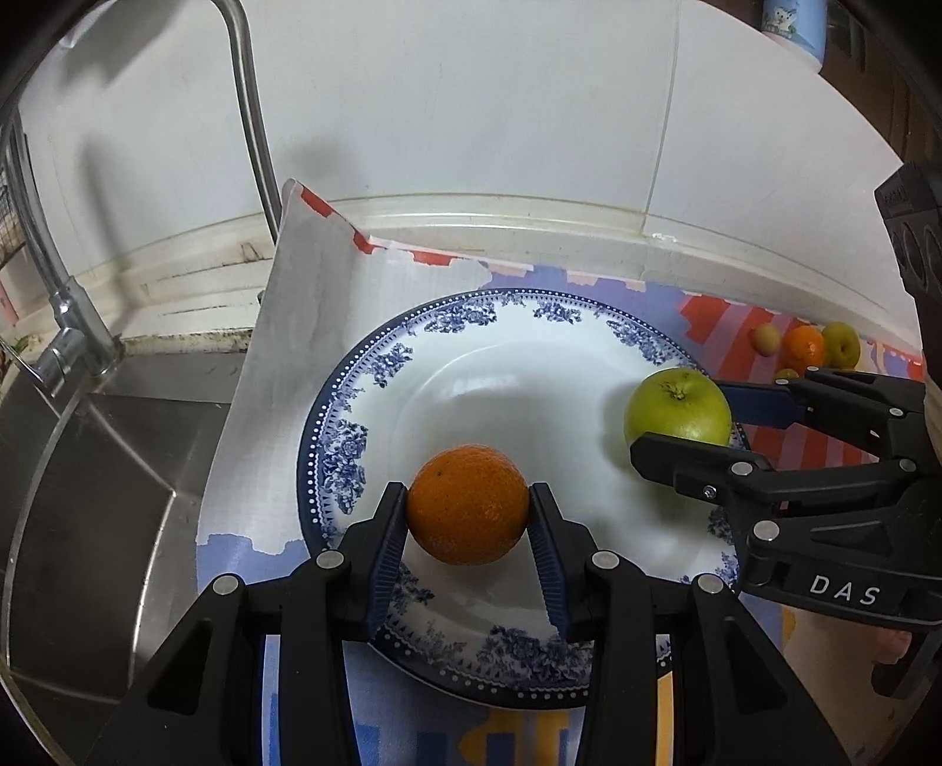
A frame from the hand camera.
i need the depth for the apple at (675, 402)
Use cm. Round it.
12cm

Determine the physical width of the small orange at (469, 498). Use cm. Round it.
4cm

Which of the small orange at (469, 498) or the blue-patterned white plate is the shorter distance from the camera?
the small orange

